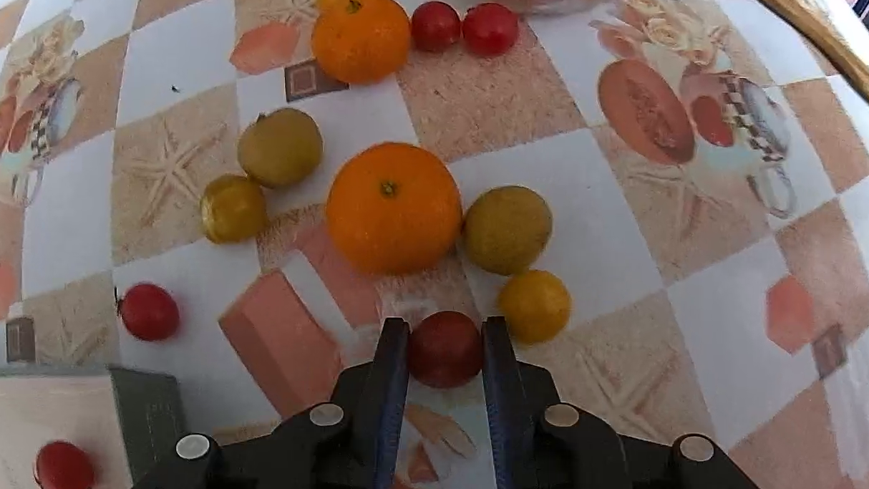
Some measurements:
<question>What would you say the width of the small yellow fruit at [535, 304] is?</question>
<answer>around 1.9 centimetres</answer>
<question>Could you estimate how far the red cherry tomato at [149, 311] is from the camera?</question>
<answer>around 11.5 centimetres</answer>
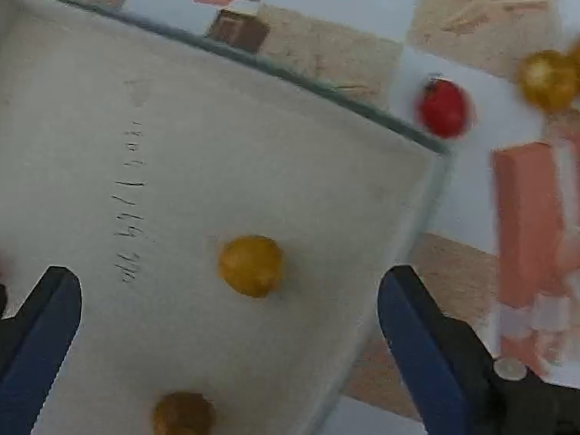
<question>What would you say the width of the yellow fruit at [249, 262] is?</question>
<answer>around 2.0 centimetres</answer>
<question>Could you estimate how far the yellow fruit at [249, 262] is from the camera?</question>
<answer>around 14.6 centimetres</answer>
